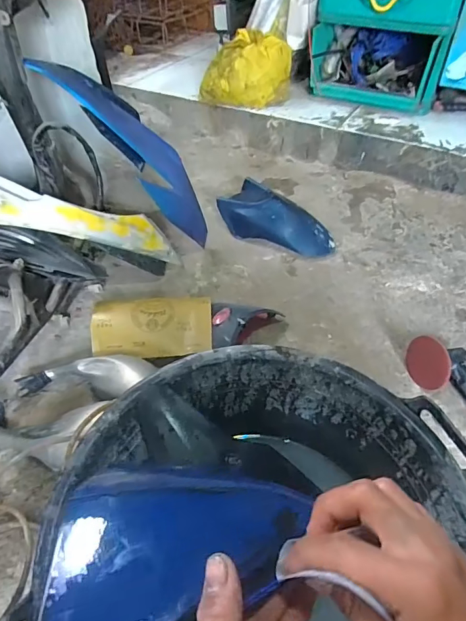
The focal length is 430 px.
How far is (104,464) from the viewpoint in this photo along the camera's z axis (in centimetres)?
53.4

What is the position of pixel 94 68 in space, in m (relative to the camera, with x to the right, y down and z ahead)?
(-0.368, -0.643, 1.141)

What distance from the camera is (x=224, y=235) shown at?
1.09 metres

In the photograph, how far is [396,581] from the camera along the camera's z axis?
0.683 ft

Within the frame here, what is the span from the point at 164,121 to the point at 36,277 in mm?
934

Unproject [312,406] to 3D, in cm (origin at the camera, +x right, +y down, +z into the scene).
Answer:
(11.2, 13.6, 60.6)

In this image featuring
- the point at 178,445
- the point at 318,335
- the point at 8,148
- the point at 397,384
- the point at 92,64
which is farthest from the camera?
the point at 92,64

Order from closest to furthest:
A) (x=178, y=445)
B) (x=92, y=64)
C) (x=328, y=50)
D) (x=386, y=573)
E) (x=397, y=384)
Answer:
(x=386, y=573) → (x=178, y=445) → (x=397, y=384) → (x=92, y=64) → (x=328, y=50)

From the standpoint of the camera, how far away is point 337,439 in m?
0.61

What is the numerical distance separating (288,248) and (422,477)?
659 millimetres

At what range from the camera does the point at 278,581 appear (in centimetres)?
24.9

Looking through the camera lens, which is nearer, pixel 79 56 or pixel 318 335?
pixel 318 335

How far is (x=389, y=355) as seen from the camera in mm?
840

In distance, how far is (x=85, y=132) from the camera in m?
1.20

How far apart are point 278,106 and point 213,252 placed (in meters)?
0.61

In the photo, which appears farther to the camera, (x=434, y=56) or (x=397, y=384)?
(x=434, y=56)

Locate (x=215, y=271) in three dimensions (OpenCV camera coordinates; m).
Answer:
(-0.041, -0.092, 1.011)

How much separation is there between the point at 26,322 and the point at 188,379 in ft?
1.01

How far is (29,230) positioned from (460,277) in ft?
3.03

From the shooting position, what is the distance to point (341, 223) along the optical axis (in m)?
1.13

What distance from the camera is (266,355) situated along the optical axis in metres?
0.58

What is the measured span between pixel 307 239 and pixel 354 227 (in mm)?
155

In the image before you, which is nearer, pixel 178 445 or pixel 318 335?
pixel 178 445
